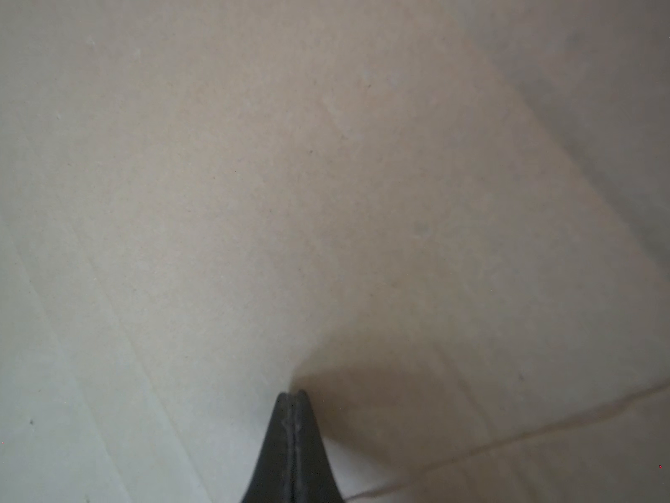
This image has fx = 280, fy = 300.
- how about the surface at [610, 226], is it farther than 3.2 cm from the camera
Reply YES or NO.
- YES.
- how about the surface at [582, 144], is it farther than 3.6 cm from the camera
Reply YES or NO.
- YES.
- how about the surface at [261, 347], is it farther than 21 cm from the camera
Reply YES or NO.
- NO.
